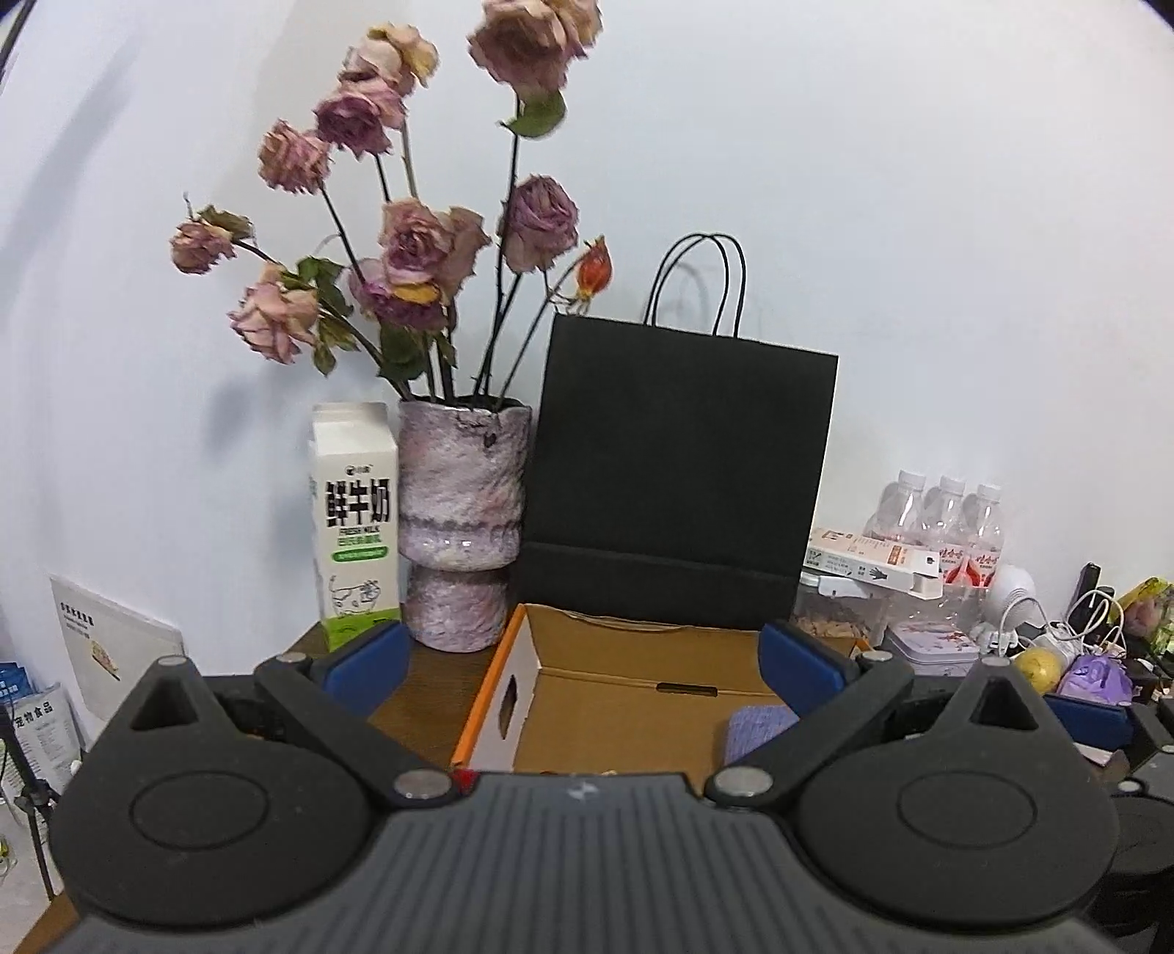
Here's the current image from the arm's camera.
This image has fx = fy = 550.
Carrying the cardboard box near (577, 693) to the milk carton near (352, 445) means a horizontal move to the left in the frame.
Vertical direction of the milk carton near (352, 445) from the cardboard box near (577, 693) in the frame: up
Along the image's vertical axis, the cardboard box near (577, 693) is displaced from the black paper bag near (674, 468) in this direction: down.
